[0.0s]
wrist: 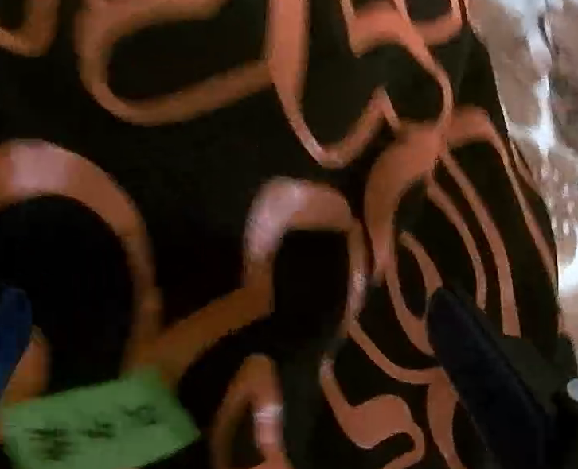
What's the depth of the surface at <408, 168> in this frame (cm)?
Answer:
17.2 cm, roughly.
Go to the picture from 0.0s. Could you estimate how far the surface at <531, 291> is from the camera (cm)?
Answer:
It's about 18.3 cm away.
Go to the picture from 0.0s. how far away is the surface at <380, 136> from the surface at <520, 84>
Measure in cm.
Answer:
Best guess: 17.3 cm.
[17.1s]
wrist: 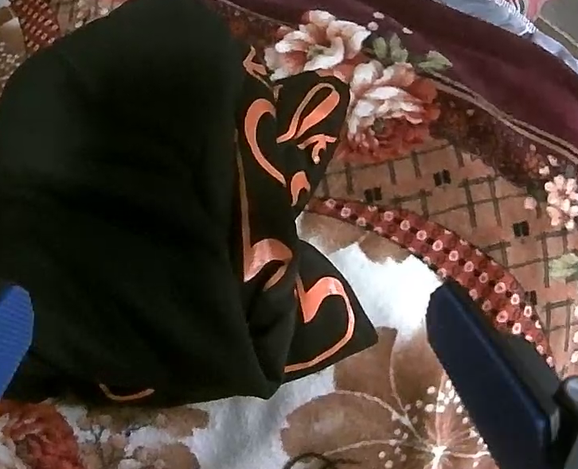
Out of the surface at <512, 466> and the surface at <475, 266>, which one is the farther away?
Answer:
That's the surface at <475, 266>.
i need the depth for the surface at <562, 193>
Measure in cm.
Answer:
Somewhere near 33.5 cm.
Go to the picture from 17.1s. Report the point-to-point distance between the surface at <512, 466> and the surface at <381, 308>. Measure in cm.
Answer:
approx 27.4 cm
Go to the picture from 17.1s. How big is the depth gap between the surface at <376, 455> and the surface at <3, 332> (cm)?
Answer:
23.2 cm, approximately.
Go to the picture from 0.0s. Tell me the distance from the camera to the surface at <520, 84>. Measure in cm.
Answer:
That's 28.1 cm.
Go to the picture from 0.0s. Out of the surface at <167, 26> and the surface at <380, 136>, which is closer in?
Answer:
The surface at <167, 26>, it seems.
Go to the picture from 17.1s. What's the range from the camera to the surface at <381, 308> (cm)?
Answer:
The surface at <381, 308> sits about 34.9 cm away.
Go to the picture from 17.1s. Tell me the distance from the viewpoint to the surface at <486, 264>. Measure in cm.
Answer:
34.2 cm, roughly.
